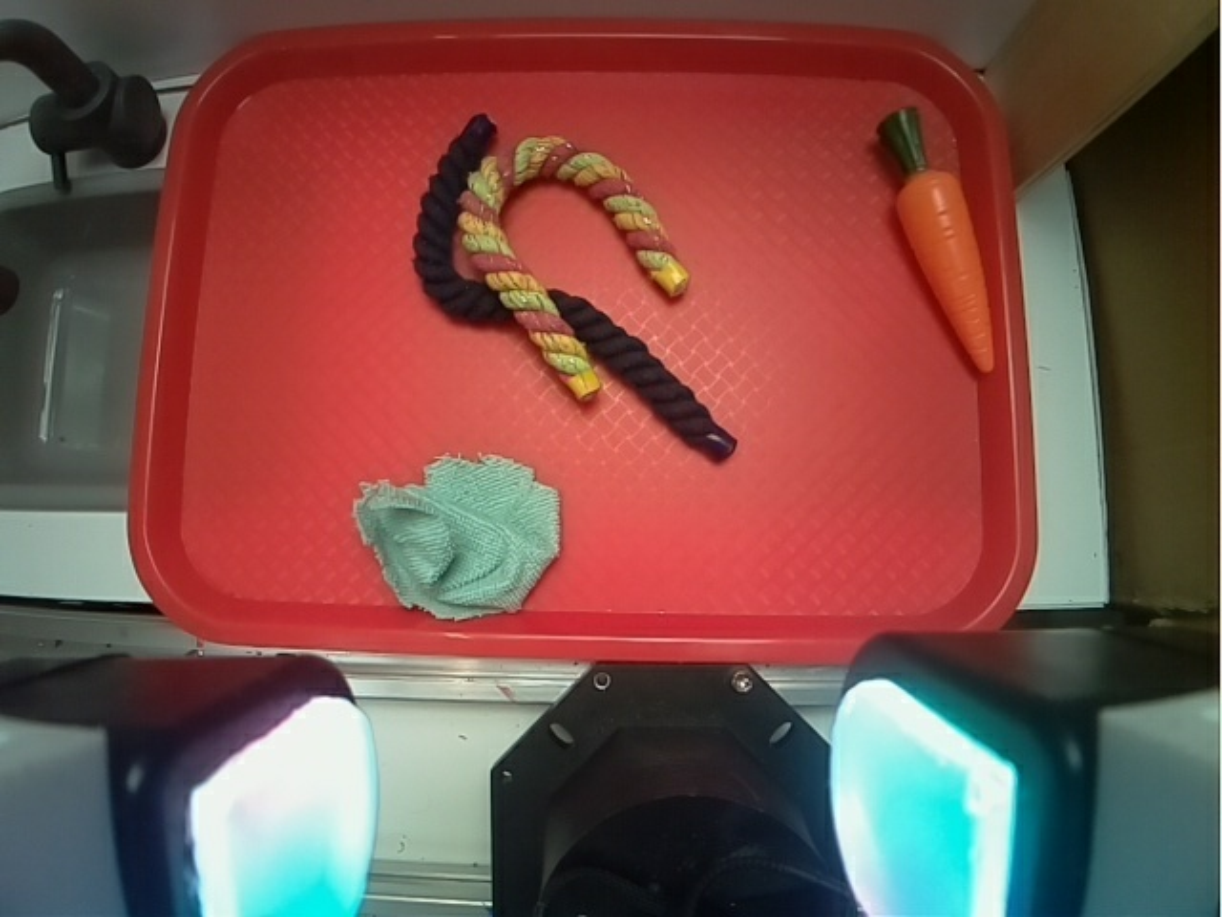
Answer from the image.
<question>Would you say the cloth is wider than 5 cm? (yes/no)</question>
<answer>yes</answer>
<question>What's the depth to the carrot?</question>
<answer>around 26.9 cm</answer>
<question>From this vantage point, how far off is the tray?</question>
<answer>around 27.7 cm</answer>
